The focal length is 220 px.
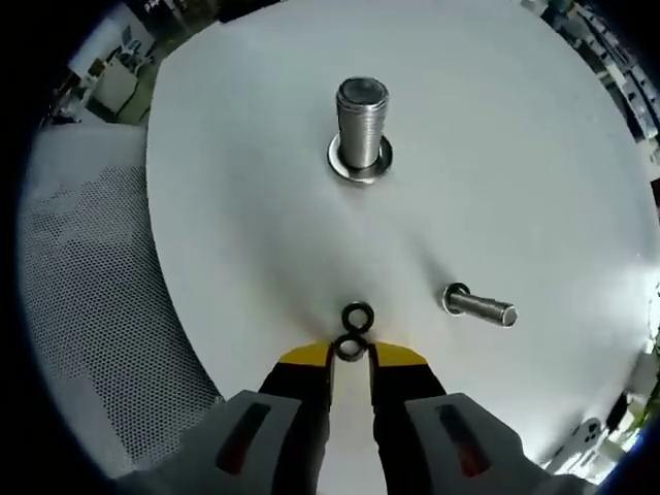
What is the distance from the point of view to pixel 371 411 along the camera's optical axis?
0.383 ft

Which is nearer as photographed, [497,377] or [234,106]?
[497,377]

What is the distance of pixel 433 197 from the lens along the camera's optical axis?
0.126m

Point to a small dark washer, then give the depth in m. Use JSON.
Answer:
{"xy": [351, 347], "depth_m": 0.121}

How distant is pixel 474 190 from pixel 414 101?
0.263 ft

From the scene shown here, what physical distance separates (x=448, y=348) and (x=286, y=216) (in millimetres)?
132

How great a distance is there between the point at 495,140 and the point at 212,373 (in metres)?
0.287

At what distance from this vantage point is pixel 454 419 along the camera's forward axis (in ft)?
0.142

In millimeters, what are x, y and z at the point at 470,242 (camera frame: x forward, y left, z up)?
(123, -79, 3)

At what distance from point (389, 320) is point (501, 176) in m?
0.131

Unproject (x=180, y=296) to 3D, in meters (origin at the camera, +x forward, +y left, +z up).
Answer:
(0.131, 0.128, -0.038)

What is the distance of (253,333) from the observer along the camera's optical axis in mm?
125

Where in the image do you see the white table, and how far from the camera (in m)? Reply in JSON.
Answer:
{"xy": [248, 206], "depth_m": 0.132}

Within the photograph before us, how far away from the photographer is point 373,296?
0.405 ft

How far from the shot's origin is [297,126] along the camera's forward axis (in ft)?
0.440

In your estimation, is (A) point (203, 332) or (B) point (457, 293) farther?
(A) point (203, 332)

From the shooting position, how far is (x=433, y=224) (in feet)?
0.410

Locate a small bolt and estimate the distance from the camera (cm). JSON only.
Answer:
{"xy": [480, 307], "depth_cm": 7.9}

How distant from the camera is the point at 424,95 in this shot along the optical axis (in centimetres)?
13.2

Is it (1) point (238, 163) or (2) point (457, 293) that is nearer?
(2) point (457, 293)

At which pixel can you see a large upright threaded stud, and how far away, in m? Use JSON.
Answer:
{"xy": [362, 123], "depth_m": 0.074}
